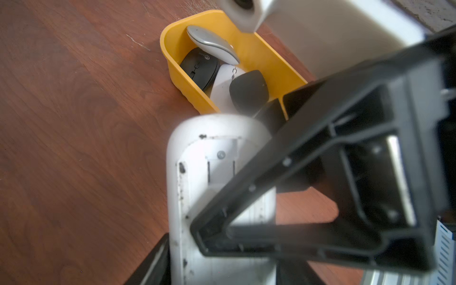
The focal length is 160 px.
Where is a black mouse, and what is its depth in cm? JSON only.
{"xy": [199, 68], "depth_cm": 28.0}
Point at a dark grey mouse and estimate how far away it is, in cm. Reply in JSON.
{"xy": [247, 92], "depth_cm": 28.1}
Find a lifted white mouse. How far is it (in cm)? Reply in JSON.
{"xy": [216, 173], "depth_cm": 7.7}
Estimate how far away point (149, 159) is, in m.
0.23
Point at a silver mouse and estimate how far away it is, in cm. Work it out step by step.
Pixel: (212, 44)
Opposite edges: (186, 29), (239, 59)
Size in pixels = √((239 - 186)² + (59 - 29)²) = 61 px
Real size ≈ 10.1 cm
Distance = focal length · real size / size in pixels = 160 · 10.1 / 61 = 26.5 cm
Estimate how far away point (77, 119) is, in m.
0.23
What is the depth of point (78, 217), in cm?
18.7
